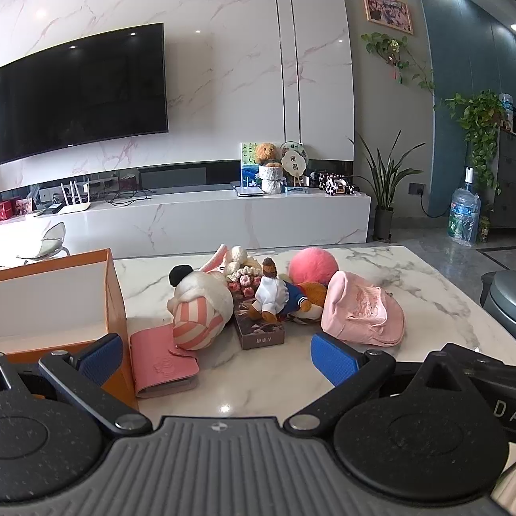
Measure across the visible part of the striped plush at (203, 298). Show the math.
Actual span ≈ 8.1 cm
Edge pixels: (167, 303), (231, 295)
Span in pixels = √((231 - 167)² + (303 - 295)²) = 64 px
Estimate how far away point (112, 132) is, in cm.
150.0
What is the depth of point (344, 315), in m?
0.329
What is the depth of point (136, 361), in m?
0.330
